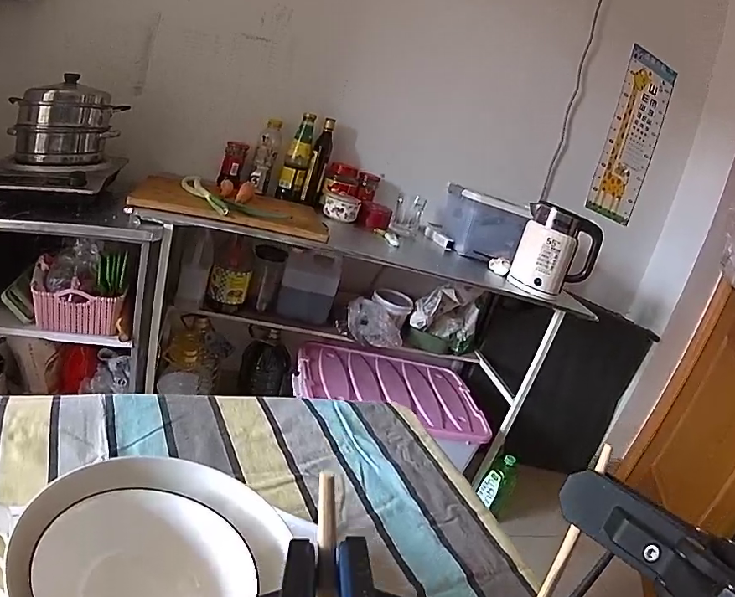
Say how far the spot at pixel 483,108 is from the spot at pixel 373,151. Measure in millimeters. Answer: ~381 mm
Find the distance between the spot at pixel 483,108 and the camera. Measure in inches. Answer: Roughly 59.9 in from the viewpoint.
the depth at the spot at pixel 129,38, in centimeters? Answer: 120.9 cm.
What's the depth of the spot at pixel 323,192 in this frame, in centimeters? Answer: Depth: 145.1 cm.
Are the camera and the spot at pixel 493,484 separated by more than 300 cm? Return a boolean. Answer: false
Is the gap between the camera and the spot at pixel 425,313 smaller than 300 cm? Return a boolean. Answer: true
